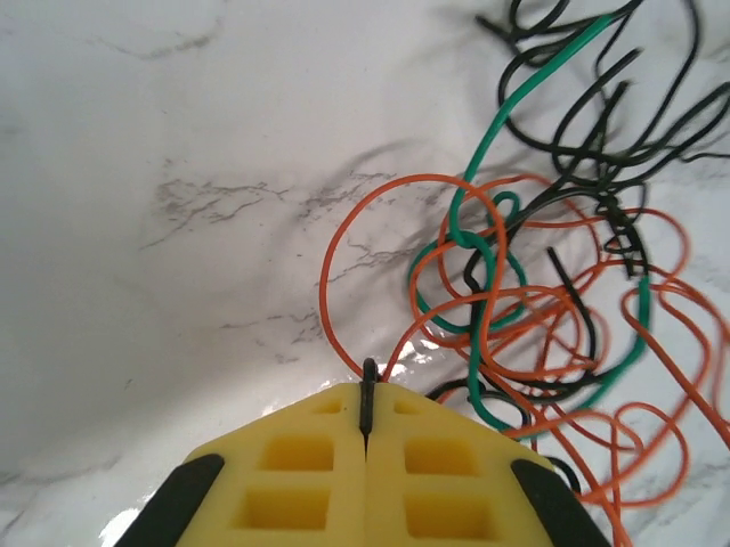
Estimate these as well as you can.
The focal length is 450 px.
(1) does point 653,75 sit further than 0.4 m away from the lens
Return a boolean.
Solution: False
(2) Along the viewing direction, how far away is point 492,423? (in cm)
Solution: The distance from the camera to point 492,423 is 14.3 cm.
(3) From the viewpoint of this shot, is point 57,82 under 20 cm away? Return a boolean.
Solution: True
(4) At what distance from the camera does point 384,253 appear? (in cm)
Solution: Seen from the camera, point 384,253 lies at a depth of 13.6 cm.
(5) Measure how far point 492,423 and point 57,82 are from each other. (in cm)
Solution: A straight line from point 492,423 to point 57,82 would be 15.0 cm long.
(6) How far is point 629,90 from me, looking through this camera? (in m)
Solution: Looking through the camera, point 629,90 is about 0.173 m away.
